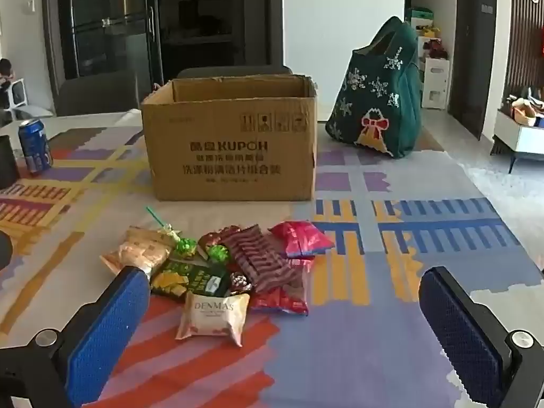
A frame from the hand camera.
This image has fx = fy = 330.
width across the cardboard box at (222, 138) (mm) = 228
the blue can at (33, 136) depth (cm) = 52.0
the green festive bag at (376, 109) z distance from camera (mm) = 560
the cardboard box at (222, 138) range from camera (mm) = 417
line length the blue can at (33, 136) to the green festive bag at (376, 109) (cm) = 67.5
